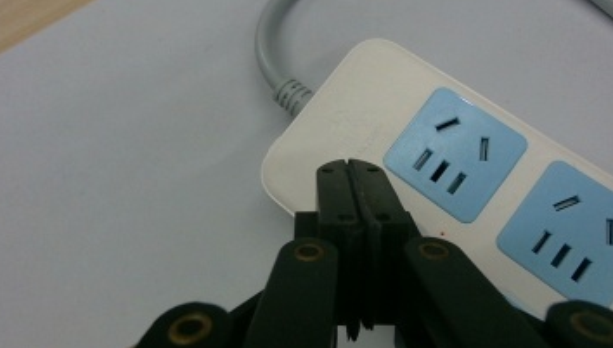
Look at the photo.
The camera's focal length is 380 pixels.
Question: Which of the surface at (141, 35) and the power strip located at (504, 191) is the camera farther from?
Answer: The surface at (141, 35).

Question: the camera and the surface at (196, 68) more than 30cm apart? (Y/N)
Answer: N.

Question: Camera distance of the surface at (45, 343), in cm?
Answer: 16.2cm.

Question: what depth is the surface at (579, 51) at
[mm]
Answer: 147mm.

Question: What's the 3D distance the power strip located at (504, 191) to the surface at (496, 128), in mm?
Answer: 20mm.

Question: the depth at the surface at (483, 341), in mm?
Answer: 49mm.

